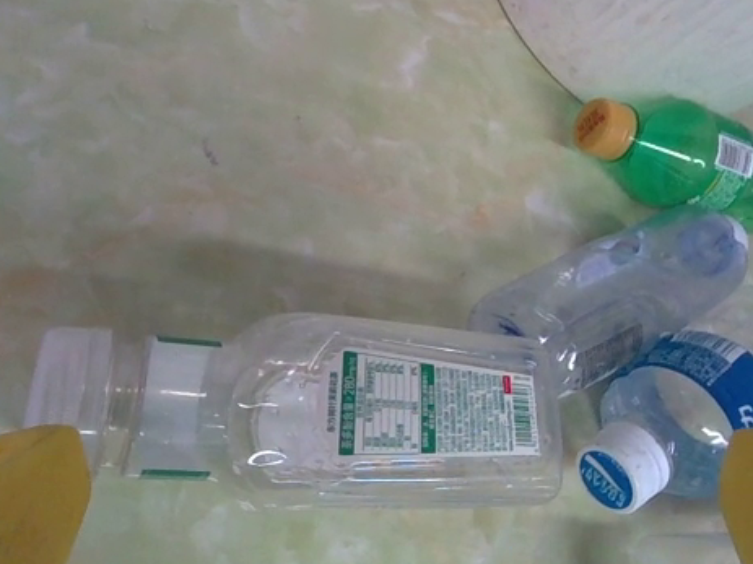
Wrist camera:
Take the white-capped bottle located at column 722, row 376 as the reference point: in the frame, is the green bottle located at column 672, row 151 up or down from it?
A. up B. down
Answer: A. up
Quick one: the white cap located at column 625, row 468 wider than 7 cm?
A. Yes B. No
Answer: B. No
The labelled bottle located at column 635, row 285 is the goal: which vertical direction on screen gets the green bottle located at column 672, row 151 there?
A. up B. down
Answer: B. down
Determine whether the green bottle located at column 672, row 151 is down or up from the white cap located at column 625, row 468 in the image.
A. up B. down
Answer: A. up
If we moved the labelled bottle located at column 635, row 285 instead of the camera, which way sideways would it need to go to be horizontally centred in the photo?
A. left B. right
Answer: A. left
